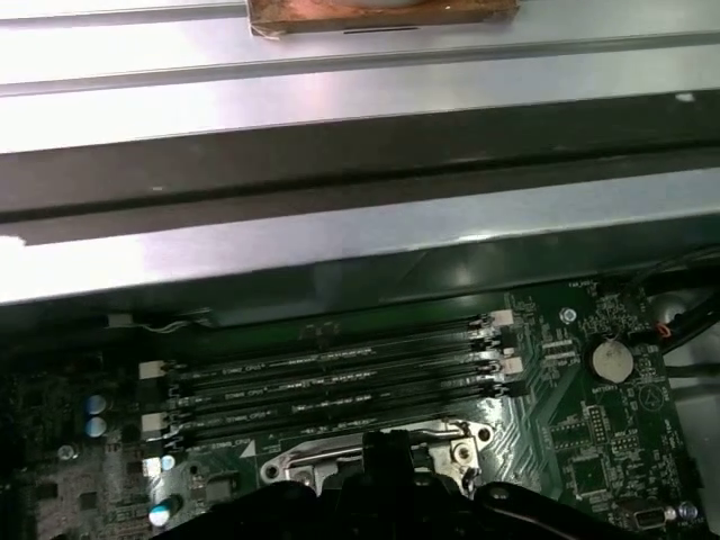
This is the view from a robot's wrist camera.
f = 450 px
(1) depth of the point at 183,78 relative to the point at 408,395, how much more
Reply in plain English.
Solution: Compared with the point at 408,395, the point at 183,78 is farther from the lens by 45 mm.
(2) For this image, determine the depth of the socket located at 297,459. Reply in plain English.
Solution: The camera depth at the socket located at 297,459 is 189 mm.
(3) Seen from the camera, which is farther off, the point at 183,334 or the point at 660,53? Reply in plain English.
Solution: Checking the point at 183,334 against the point at 660,53, the farther from the camera turns out to be the point at 660,53.
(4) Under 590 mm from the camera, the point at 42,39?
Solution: yes
